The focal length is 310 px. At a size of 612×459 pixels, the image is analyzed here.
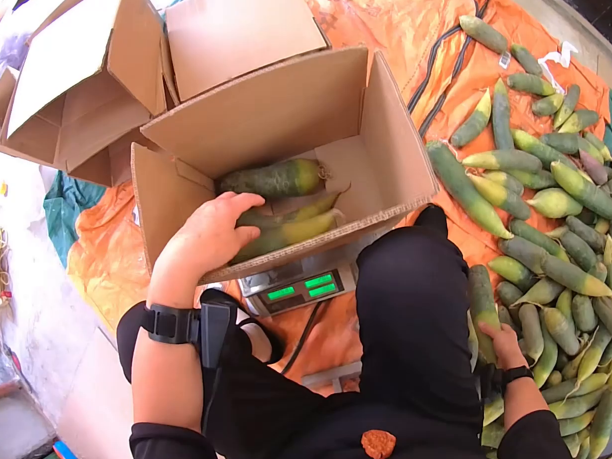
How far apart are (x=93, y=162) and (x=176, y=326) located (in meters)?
0.72

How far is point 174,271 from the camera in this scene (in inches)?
10.97

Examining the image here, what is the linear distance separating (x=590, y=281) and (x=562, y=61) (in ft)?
2.61

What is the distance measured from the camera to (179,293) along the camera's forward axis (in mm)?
278

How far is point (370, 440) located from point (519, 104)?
919 millimetres

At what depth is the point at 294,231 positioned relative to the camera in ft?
1.66

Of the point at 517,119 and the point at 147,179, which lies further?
the point at 517,119

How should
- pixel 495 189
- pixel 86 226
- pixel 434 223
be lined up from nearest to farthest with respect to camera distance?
pixel 495 189 < pixel 434 223 < pixel 86 226

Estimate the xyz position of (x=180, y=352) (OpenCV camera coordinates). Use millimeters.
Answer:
(-128, 121, 271)

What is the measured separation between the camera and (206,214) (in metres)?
0.31

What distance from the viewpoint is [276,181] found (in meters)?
0.55

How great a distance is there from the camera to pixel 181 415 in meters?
0.26

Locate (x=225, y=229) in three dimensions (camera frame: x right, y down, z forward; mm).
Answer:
(-84, 0, 316)

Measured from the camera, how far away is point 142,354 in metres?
0.26

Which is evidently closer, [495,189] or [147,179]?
[147,179]

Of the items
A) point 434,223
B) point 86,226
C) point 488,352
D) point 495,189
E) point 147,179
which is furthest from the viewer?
point 86,226

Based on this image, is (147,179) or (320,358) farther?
(320,358)

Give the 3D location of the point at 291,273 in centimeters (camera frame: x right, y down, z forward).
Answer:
(-2.9, 8.8, 60.7)

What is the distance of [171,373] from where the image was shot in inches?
10.26

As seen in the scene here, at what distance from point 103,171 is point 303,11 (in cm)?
69.5

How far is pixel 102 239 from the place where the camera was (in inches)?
30.97

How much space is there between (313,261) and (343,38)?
0.65 m

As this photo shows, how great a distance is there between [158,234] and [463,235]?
0.66m
